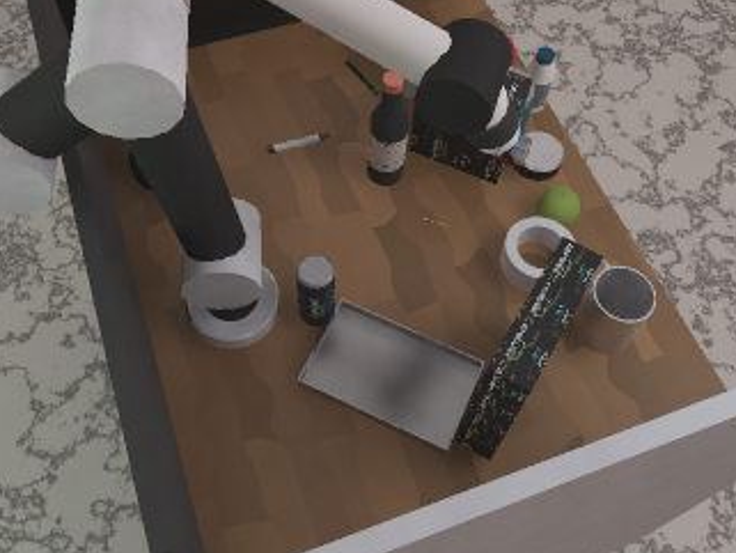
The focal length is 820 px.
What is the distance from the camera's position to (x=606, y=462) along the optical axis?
0.640 m

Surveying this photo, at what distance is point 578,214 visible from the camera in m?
1.298

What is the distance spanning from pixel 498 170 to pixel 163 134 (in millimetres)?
673

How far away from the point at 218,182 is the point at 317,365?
37.2 cm

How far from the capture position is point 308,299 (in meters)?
1.151

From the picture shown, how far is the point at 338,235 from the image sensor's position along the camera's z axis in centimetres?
130.7

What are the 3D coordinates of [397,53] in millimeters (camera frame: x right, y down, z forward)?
(31, -231, 835)

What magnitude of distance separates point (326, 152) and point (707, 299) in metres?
1.094

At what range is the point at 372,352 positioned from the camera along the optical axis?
1212 millimetres

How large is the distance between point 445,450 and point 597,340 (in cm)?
27.8

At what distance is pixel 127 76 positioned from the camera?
2.297 feet

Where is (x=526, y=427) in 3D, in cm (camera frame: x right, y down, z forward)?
(22.4, 21.3, 117.0)

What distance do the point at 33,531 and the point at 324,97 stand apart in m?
1.047

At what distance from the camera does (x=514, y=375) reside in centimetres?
91.1

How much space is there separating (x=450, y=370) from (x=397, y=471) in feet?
0.547

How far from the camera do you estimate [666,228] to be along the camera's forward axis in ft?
6.763

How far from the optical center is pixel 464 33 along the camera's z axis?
0.832 meters

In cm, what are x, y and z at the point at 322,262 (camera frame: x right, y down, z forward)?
(-6.3, -1.9, 113.0)
